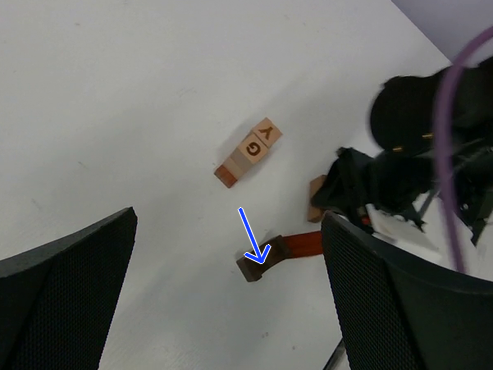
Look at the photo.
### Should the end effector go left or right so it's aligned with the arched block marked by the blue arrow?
right

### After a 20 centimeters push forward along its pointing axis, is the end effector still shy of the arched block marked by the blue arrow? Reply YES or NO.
NO

